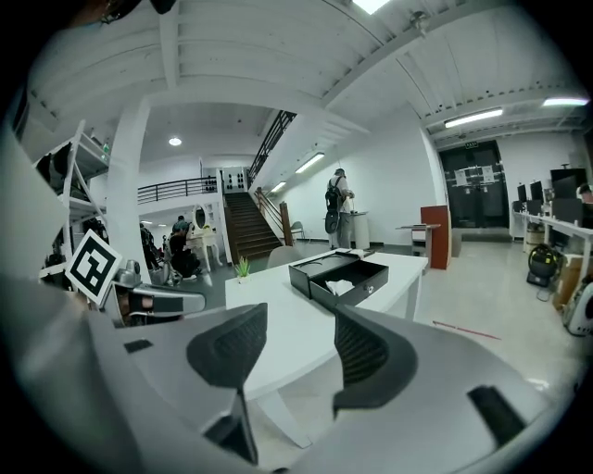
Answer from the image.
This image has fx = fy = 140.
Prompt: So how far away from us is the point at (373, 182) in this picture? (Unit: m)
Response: 2.6 meters.

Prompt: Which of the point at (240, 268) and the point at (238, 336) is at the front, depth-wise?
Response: The point at (238, 336).

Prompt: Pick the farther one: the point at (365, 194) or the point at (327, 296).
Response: The point at (365, 194).

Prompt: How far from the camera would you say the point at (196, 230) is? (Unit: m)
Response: 3.0 meters.

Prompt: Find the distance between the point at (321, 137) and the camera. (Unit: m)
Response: 2.8 meters.

